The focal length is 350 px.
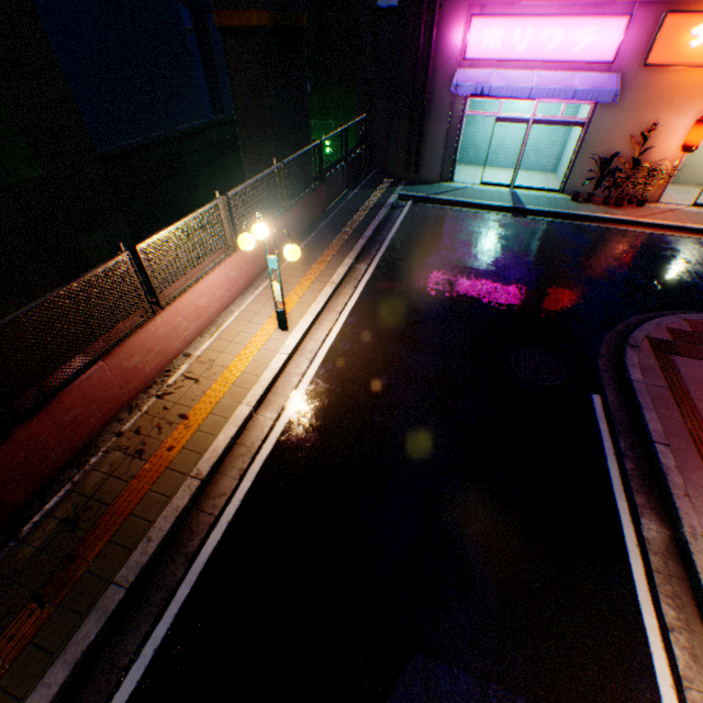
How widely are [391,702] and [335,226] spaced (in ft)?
36.2

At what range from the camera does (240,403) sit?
5.98 m

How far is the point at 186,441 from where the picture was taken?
5.42 meters

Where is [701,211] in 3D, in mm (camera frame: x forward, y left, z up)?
(12648, -12589, 5040)

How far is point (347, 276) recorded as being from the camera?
9.52 metres

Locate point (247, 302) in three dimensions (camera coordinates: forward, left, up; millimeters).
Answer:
(8227, 2429, 1144)

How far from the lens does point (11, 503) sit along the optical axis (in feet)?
14.6

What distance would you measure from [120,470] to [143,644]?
2204 mm

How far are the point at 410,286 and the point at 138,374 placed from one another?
6425 mm

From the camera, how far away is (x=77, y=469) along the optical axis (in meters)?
5.05

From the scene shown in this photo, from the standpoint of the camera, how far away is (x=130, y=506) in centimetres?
467

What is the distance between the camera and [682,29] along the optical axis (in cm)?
1017

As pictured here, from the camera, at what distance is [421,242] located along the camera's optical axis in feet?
36.6

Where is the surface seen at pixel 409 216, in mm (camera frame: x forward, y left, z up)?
(12672, -2079, 4851)

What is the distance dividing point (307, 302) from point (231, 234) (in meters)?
2.17

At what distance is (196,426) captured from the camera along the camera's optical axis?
5.62 meters

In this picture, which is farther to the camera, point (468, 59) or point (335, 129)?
point (335, 129)

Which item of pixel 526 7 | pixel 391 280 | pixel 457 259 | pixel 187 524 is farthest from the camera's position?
pixel 526 7

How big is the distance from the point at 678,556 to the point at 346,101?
147 feet

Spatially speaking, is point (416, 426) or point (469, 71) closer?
point (416, 426)

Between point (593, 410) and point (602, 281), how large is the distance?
4.99 meters

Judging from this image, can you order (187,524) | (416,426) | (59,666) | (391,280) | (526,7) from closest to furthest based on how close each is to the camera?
(59,666) < (187,524) < (416,426) < (391,280) < (526,7)

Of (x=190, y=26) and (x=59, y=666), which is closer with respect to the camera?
(x=59, y=666)
